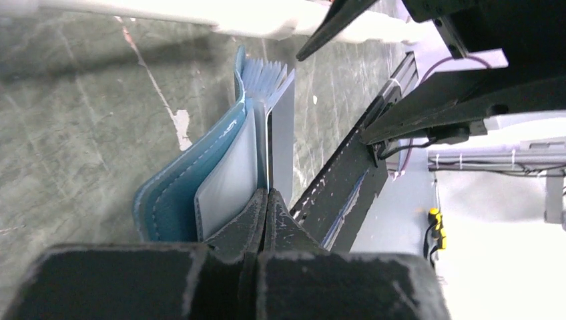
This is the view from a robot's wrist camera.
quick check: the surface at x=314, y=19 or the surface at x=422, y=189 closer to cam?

the surface at x=314, y=19

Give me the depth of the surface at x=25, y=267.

It's about 12.9cm away.

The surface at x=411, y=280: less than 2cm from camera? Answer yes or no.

No

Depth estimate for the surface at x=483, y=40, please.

Approximately 18.5cm.

